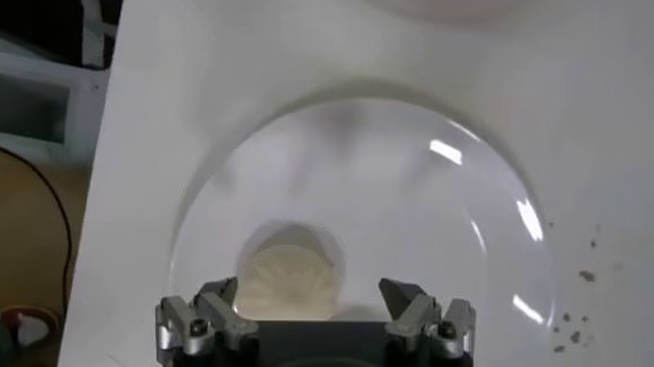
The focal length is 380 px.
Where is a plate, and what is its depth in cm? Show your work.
Location: (365, 170)
Edge pixels: (215, 170), (552, 292)
Apparent size = sqrt((552 - 215)**2 + (292 - 170)**2) = 358 px
Actual size ~ 30.4 cm
Depth = focal length * actual size / apparent size = 380 * 30.4 / 358 = 32.3 cm
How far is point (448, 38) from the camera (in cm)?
32.8
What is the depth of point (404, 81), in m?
0.325
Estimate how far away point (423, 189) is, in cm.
31.8
